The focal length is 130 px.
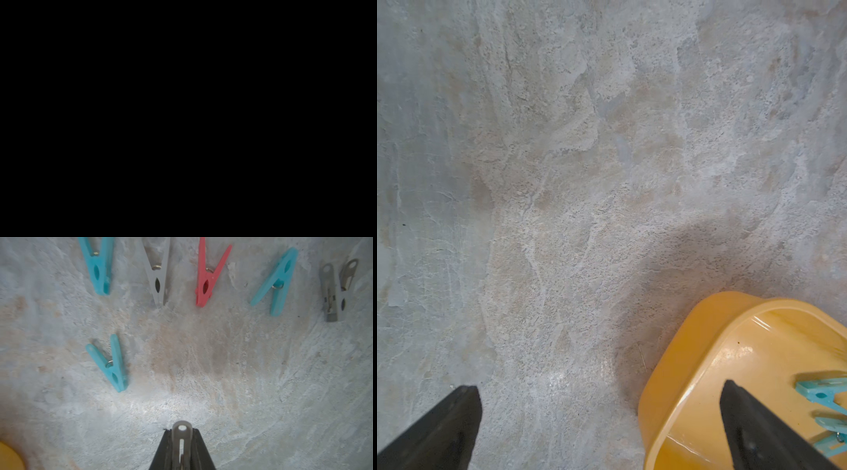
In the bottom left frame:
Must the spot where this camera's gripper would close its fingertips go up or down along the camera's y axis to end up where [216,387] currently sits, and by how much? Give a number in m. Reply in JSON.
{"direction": "up", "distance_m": 0.020}

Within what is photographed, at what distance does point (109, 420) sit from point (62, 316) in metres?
0.118

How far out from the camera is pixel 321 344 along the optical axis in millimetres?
153

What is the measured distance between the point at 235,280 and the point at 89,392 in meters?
0.197

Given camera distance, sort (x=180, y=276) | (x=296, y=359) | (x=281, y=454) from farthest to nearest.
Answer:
(x=281, y=454) > (x=296, y=359) > (x=180, y=276)

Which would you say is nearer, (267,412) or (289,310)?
(289,310)

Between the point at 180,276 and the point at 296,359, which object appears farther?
the point at 296,359

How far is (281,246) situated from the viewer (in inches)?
5.17

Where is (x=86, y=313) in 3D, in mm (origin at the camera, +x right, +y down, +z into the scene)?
(-97, -45, 135)

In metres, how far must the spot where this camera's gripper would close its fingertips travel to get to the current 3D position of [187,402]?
0.064

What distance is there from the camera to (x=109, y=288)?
131mm

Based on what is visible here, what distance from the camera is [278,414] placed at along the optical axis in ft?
0.552

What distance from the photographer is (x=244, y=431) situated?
17.1 cm

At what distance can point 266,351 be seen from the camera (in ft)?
0.497

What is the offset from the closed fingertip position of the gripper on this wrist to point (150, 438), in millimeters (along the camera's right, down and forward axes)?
(-38, 41, 71)

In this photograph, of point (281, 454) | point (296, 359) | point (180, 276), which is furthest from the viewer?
point (281, 454)

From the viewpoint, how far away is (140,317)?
0.138 m

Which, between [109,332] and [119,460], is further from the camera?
[119,460]

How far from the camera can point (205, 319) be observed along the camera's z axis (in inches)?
5.56

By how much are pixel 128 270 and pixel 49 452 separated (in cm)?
22.3

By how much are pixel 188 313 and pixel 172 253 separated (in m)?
0.055

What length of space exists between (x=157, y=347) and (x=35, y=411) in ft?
0.521

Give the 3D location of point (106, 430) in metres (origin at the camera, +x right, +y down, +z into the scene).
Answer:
(-0.091, 0.081, 0.161)

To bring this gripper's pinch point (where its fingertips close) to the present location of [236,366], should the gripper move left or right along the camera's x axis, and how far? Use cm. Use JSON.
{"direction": "right", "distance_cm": 6.5}

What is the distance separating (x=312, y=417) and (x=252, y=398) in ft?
0.296

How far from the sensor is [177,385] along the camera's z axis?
0.154 metres

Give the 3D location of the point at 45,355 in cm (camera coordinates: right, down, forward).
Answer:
(-14.6, -0.5, 14.1)
